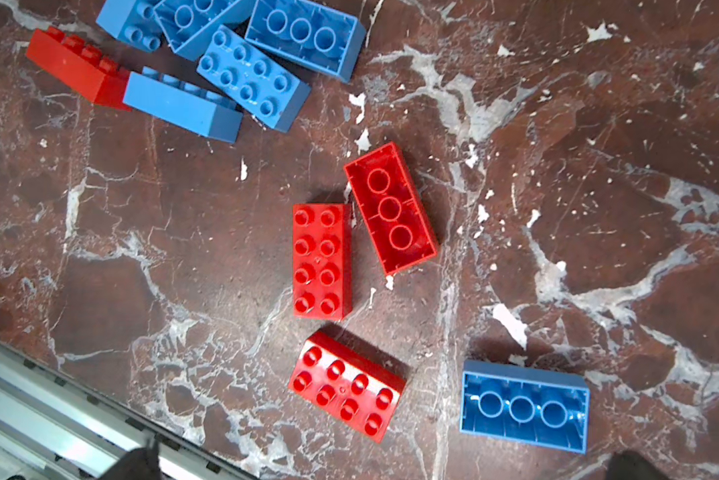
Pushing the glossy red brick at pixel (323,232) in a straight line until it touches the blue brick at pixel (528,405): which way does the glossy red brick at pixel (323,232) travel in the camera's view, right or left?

Right

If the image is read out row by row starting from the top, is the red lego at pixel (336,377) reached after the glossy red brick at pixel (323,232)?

Yes

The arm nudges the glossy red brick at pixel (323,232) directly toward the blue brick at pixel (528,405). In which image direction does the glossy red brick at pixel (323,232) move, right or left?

Right

